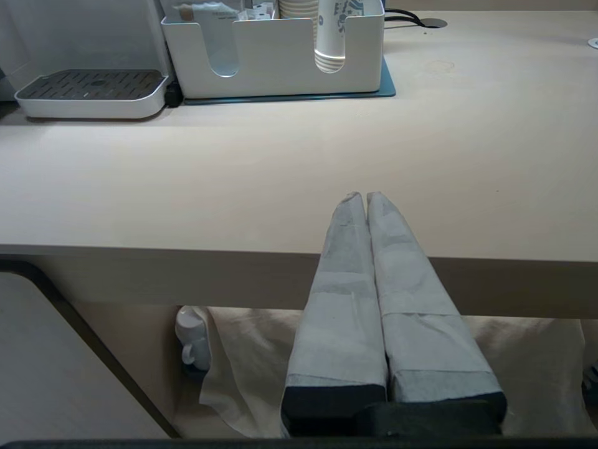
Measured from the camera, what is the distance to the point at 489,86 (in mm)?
568

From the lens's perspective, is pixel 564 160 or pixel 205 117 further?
pixel 205 117

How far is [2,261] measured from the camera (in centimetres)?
42.9

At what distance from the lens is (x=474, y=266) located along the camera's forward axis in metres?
0.349

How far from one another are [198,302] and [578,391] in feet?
2.049

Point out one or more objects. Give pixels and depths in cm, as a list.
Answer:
- counter [243, 181]: 44.4 cm

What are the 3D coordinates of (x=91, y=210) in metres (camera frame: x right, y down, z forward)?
(-0.209, -0.014, 0.427)

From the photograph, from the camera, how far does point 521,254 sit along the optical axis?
1.116 ft

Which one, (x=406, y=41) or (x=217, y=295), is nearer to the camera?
(x=217, y=295)

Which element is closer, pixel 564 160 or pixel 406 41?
pixel 564 160

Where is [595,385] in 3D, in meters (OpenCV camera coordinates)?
(0.529, 0.288, 0.678)

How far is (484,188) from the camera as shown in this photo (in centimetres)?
40.8

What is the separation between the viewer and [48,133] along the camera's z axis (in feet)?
1.803

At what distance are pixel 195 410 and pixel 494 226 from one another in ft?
2.113

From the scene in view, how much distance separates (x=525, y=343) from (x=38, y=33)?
846mm

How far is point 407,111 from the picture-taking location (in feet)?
1.746

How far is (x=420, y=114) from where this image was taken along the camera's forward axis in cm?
52.5

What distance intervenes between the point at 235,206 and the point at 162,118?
0.222 metres
